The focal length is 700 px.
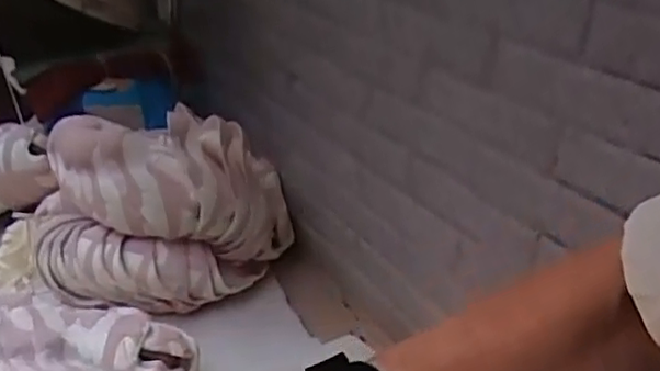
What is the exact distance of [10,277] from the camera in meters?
1.330

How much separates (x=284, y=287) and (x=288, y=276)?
0.034 metres

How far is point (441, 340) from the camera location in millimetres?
334

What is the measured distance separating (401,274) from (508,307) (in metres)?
0.730

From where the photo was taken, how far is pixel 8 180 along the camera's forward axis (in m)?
1.406

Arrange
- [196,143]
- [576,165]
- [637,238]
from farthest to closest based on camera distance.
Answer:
[196,143] > [576,165] > [637,238]

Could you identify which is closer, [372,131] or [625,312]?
[625,312]

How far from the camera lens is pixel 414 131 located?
974mm

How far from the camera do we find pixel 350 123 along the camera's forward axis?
1.154 meters

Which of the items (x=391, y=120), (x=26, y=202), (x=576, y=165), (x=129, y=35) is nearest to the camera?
(x=576, y=165)

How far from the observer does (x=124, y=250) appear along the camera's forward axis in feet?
3.881

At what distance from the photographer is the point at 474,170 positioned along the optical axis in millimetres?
916

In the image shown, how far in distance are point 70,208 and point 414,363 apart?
46.16 inches

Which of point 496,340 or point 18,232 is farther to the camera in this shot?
point 18,232

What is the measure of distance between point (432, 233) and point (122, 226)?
20.73 inches

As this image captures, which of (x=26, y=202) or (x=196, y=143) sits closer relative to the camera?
(x=196, y=143)

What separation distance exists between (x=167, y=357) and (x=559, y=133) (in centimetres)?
58.0

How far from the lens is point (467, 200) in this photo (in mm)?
900

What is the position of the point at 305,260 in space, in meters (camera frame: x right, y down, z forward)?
(-0.049, 0.148, 1.390)

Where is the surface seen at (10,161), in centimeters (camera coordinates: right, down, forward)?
(-62.6, -4.6, 137.9)

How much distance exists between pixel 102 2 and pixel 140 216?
63.0 centimetres

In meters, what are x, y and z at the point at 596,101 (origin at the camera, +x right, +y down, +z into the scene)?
(0.275, -0.086, 0.725)

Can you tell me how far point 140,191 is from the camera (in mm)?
1162
